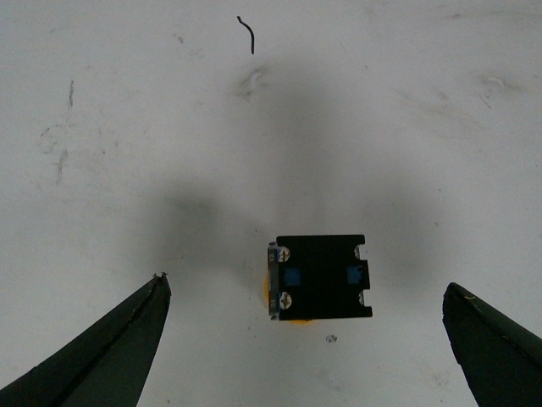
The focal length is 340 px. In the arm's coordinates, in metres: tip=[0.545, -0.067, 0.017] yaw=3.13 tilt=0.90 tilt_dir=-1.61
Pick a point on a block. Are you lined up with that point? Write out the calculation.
Block: pixel (320, 278)
Spot straight below the gripper: (294, 287)
Gap right in the image ≈ 0.009 m
Gap up in the image ≈ 0.003 m
Image right, in the arm's axes = (cos(yaw), sin(yaw)) = (cos(3.13), sin(3.13)) = (-1.000, 0.012)
Image up, in the arm's axes = (-sin(yaw), cos(yaw)) = (-0.012, -1.000)
Move = gap right × image right + gap up × image up = 0.009 × (-1.000, 0.012) + 0.003 × (-0.012, -1.000) = (-0.009, -0.003) m
Goal = tip + move = (0.545, -0.067) + (-0.009, -0.003) = (0.536, -0.070) m
Length of the move = √((-0.009)² + (-0.003)²) = 0.009 m
Lined up (within 0.02 m)? 0.009 < 0.02, so yes
